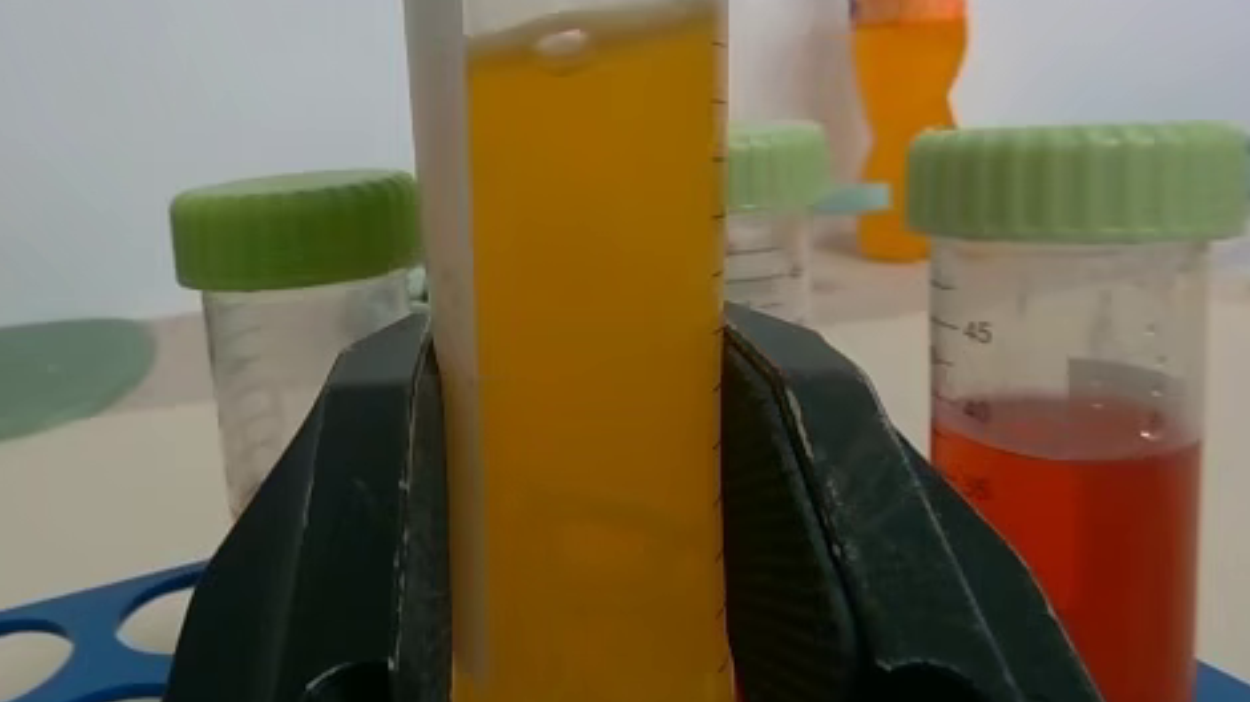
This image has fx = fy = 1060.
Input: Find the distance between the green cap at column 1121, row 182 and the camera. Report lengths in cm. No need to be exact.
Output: 11 centimetres
